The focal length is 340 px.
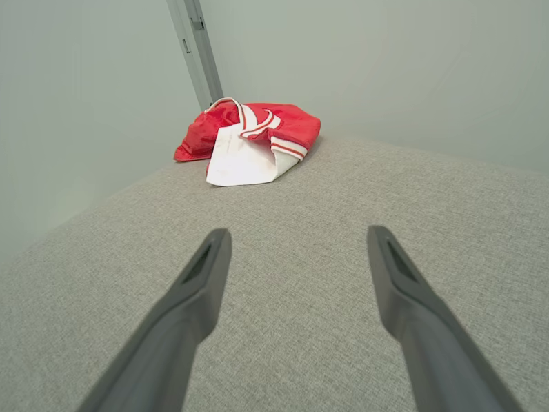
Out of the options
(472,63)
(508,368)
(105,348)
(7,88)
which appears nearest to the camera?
(508,368)

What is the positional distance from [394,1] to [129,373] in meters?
0.724

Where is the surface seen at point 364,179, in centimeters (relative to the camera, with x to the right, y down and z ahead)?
(9.7, -2.9, 36.4)

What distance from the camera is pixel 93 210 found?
0.447 m

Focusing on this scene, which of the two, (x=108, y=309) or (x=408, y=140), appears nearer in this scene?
(x=108, y=309)

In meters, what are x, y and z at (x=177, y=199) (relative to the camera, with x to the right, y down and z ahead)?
(-0.114, -0.007, 0.406)

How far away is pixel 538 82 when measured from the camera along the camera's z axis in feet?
1.700

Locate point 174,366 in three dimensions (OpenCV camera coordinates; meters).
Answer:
(-0.020, 0.032, 0.067)

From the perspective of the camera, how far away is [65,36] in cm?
74.2

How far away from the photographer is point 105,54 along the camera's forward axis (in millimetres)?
809

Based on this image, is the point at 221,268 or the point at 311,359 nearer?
the point at 221,268

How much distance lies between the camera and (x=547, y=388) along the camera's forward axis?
16.3cm

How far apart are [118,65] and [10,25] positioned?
0.719ft

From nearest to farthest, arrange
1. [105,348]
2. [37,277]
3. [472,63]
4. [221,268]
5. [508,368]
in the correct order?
[221,268] → [508,368] → [105,348] → [37,277] → [472,63]

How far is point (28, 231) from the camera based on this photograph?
783 millimetres

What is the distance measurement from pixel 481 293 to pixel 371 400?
0.103m

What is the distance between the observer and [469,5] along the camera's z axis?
1.752 ft

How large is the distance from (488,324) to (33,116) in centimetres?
88.1

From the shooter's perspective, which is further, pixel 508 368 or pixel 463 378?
pixel 508 368

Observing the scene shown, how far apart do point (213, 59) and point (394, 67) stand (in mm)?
589

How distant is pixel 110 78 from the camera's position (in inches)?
32.69

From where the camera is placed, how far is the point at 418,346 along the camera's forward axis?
7.1 centimetres

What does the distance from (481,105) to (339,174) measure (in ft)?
1.300
